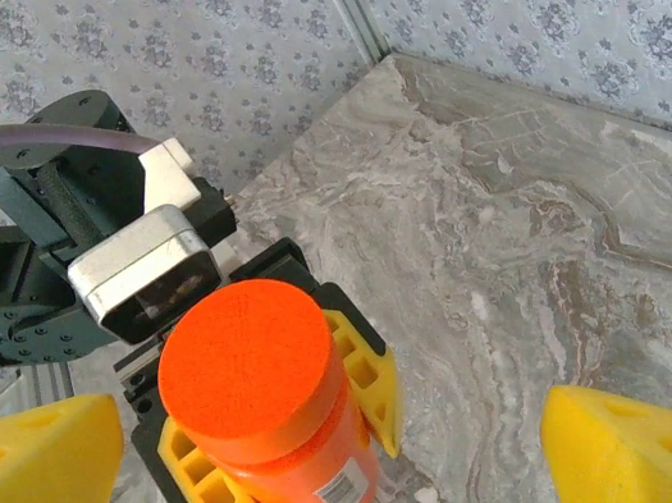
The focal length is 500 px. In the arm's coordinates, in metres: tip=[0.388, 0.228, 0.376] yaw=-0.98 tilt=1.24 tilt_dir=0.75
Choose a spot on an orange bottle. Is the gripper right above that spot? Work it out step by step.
Orange bottle: at (254, 383)
Spot straight below the gripper: below the picture
Offset right in the picture ≈ -0.031 m
Offset up in the picture ≈ 0.022 m
Picture right, in the arm's axes = (cos(yaw), sin(yaw)) = (cos(-0.98), sin(-0.98)) = (0.557, -0.830)
Picture up, in the arm's axes = (-sin(yaw), cos(yaw)) = (0.830, 0.557)
Move = offset right * picture right + offset up * picture up = -0.031 * (0.557, -0.830) + 0.022 * (0.830, 0.557) = (0.001, 0.038) m
Target = tip + move = (0.388, 0.228) + (0.001, 0.038) = (0.389, 0.266) m
Distance to move = sqrt(0.001^2 + 0.038^2) = 0.038 m
Lined up (within 0.02 m)? 0.038 >= 0.02, so no
